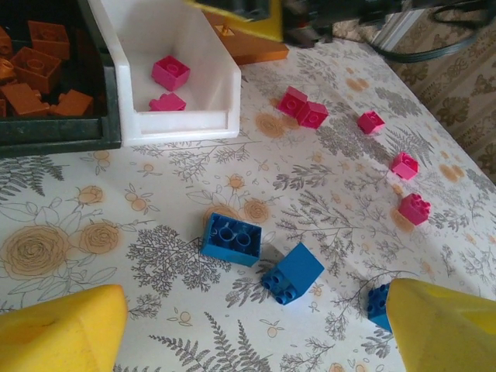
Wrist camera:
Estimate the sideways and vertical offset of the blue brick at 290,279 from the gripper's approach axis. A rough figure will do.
right 1in / down 4in
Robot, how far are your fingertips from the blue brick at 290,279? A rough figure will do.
about 6in
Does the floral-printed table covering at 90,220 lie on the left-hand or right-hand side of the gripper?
left
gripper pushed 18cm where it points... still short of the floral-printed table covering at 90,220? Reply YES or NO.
NO
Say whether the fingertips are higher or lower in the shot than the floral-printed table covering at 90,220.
lower
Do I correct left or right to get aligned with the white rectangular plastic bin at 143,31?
left
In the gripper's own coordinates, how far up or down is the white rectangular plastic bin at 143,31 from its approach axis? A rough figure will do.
up 3in
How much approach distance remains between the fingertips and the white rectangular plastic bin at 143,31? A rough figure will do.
about 13in
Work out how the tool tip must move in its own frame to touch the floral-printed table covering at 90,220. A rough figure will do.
left 5in / down 2in / forward 5in
